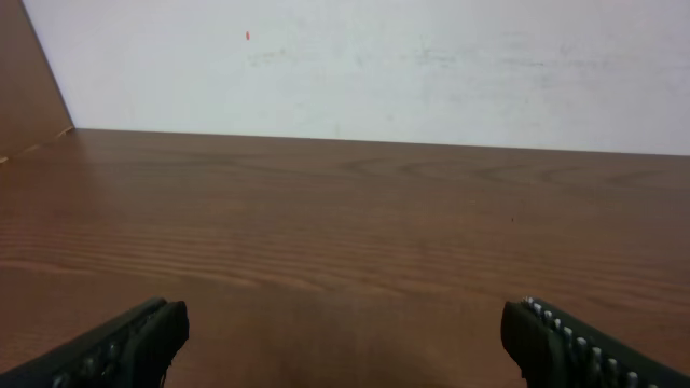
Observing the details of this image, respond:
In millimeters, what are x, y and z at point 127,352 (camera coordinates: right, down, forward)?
(-48, 35, 76)

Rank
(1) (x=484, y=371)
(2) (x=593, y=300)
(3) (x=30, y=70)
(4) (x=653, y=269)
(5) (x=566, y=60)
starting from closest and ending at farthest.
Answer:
(1) (x=484, y=371)
(2) (x=593, y=300)
(4) (x=653, y=269)
(5) (x=566, y=60)
(3) (x=30, y=70)

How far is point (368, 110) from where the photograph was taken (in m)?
0.598

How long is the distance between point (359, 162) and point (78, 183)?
0.400 m

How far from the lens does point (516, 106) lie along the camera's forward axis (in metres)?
0.574

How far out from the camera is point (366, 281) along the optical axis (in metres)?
0.335

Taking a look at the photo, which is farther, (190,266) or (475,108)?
(475,108)

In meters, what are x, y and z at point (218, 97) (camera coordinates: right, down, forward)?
(-0.225, -0.168, 0.606)

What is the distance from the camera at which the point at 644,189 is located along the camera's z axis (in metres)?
0.496

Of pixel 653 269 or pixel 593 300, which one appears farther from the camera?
pixel 653 269

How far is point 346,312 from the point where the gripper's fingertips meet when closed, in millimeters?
219

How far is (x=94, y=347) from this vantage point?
0.219ft

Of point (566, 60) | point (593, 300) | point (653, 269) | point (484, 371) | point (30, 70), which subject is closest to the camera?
point (484, 371)

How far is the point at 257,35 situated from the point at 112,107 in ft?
1.016

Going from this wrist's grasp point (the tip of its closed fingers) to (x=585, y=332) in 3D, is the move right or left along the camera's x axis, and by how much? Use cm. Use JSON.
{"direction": "right", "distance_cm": 5.1}

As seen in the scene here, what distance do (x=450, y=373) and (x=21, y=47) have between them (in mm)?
760

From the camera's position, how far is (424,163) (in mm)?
550

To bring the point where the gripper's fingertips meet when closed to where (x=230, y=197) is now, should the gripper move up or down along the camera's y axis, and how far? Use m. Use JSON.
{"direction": "up", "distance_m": 0.029}

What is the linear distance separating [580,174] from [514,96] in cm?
15.7

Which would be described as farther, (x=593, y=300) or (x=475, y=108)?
(x=475, y=108)

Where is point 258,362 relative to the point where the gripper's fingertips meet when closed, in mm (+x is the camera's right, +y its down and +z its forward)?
(-66, 93, 166)

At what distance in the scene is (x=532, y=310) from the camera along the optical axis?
0.090 m

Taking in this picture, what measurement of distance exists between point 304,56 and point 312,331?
43.3 cm

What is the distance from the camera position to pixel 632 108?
1.842ft

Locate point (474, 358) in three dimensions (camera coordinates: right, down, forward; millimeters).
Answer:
(98, 126, 268)

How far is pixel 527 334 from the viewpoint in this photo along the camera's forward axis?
0.298 ft

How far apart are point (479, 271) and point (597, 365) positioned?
298mm
